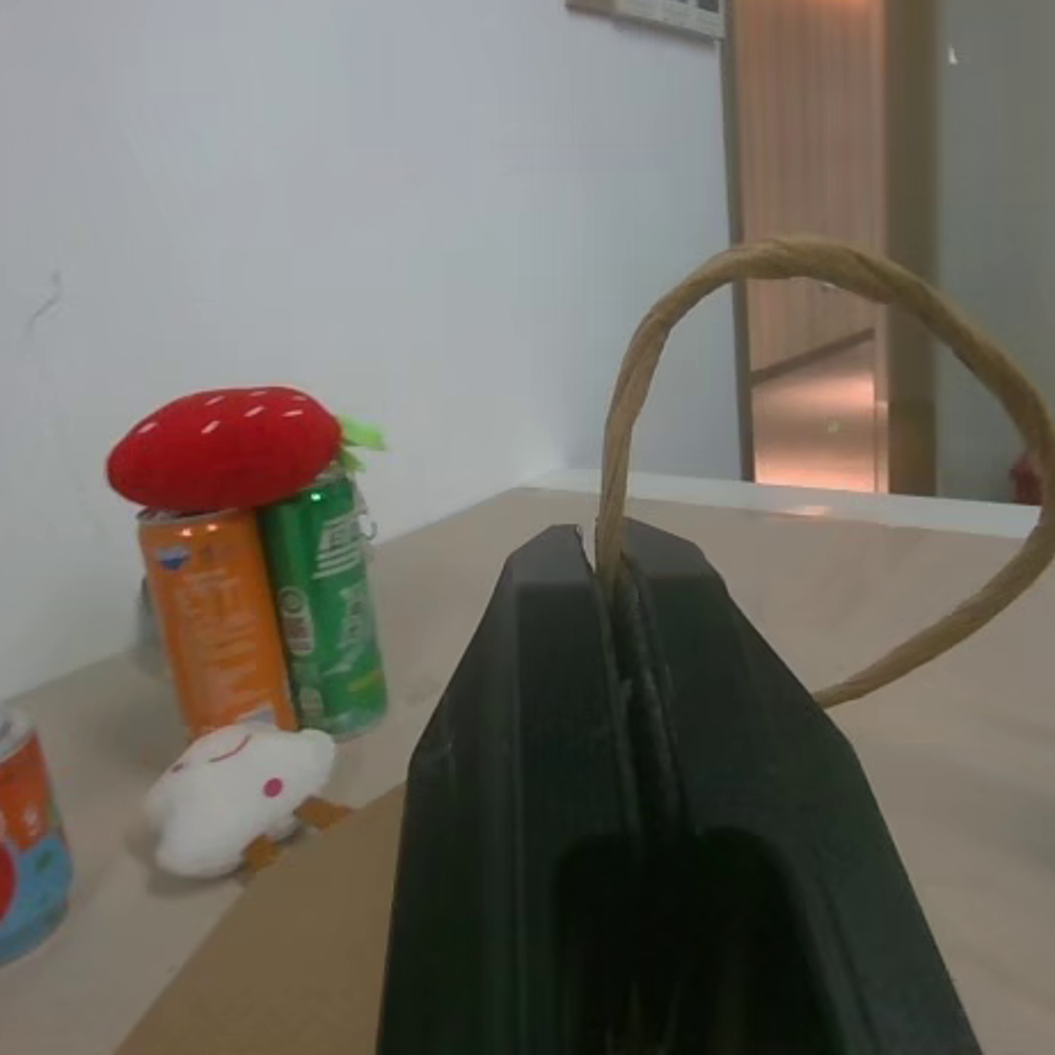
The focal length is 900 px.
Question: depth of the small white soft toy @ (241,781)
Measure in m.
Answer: 0.379

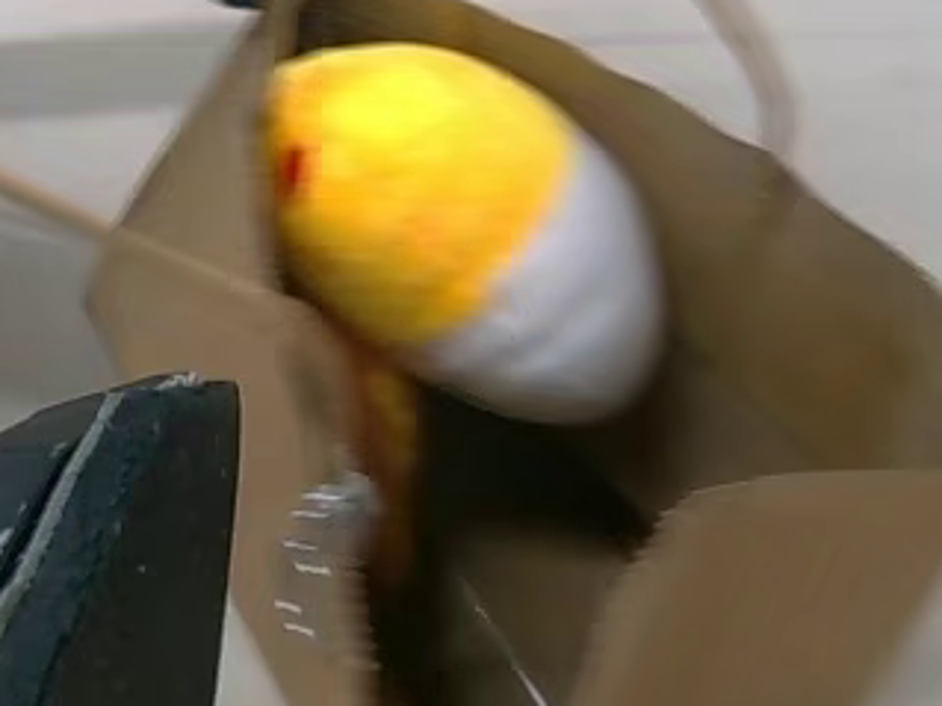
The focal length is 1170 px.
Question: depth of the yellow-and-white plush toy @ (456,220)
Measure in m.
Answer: 0.236

